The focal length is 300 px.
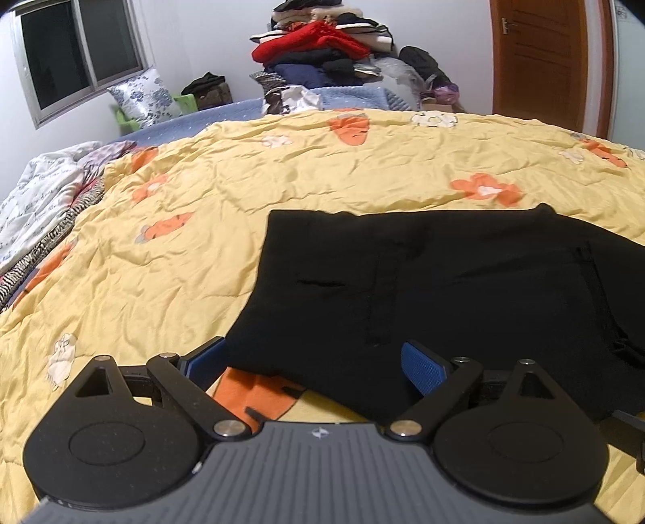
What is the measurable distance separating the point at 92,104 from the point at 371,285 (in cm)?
232.8

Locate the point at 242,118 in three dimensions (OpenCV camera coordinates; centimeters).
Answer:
(-24.0, -47.6, 83.2)

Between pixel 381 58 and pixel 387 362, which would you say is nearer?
pixel 387 362

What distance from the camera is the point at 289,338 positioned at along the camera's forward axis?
0.21m

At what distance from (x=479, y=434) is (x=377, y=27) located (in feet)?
7.43

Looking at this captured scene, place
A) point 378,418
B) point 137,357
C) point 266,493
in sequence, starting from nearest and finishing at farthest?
1. point 266,493
2. point 378,418
3. point 137,357

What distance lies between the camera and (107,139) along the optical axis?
160.1 cm

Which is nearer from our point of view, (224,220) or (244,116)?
(224,220)

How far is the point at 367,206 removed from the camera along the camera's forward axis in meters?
0.32

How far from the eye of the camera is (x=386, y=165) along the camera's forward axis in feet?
1.33

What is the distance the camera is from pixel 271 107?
2.598 ft

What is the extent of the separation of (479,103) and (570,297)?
2.45m

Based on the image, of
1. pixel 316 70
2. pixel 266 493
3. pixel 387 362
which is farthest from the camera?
pixel 316 70

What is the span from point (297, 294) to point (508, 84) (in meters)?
2.56

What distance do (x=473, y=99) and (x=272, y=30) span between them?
165.4 cm

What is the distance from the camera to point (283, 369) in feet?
0.61

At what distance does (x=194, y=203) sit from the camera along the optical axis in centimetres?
40.6

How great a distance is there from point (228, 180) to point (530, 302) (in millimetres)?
426

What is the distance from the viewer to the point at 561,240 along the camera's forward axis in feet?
0.75

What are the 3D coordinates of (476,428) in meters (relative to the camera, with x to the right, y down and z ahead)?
(0.036, 0.036, 0.055)

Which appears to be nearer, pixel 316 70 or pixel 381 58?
pixel 316 70

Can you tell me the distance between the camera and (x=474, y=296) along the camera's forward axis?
8.16 inches

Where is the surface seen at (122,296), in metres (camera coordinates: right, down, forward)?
(-0.218, 0.028, 0.282)
